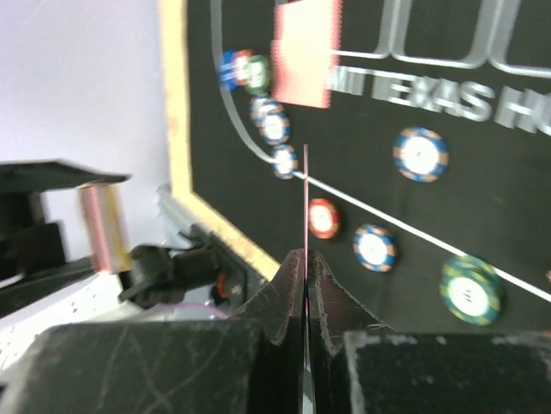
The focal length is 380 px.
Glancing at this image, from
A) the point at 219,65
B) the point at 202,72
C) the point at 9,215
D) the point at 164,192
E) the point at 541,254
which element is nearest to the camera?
the point at 541,254

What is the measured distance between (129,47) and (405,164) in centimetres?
62.2

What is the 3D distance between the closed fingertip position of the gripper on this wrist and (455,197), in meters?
0.162

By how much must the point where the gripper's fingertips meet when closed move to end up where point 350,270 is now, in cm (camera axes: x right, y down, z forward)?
(6.3, 3.4, 21.8)

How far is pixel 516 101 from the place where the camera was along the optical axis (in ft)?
0.687

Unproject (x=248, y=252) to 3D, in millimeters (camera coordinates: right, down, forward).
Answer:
(-38, 65, 545)

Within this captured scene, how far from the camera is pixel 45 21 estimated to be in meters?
0.637

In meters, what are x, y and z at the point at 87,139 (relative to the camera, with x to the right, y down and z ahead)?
(-0.350, -0.126, 0.732)

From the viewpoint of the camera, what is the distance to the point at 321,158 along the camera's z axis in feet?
1.221

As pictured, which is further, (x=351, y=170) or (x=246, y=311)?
(x=351, y=170)

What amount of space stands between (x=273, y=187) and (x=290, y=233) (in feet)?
0.197

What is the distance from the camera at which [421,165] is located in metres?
0.270

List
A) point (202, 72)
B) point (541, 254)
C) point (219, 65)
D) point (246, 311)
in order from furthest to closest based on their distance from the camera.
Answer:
1. point (202, 72)
2. point (219, 65)
3. point (541, 254)
4. point (246, 311)

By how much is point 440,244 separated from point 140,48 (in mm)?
668

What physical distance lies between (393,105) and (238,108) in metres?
0.257

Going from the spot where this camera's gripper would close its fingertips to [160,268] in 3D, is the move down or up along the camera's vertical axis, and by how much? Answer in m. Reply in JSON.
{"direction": "down", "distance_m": 0.060}

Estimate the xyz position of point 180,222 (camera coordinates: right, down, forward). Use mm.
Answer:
(-189, 30, 772)

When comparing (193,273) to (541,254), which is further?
(193,273)

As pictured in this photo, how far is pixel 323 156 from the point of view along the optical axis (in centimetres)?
37.0

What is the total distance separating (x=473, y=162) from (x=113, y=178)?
284 mm

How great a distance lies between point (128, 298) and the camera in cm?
53.7

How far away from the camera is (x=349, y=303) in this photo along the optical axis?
0.090 m

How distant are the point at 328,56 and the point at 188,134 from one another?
373mm

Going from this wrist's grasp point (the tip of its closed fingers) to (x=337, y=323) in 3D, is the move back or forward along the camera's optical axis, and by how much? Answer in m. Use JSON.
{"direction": "back", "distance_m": 0.071}

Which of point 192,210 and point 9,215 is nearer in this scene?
point 9,215

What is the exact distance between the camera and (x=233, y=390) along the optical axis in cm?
3.1

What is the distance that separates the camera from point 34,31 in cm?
63.5
